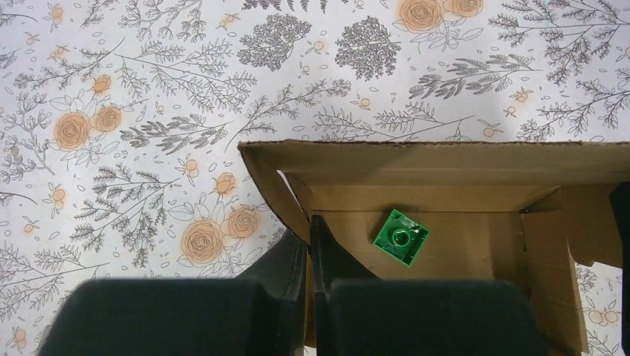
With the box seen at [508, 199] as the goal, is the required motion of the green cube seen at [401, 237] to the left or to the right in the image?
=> right
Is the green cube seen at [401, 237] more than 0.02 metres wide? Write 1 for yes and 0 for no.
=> 1
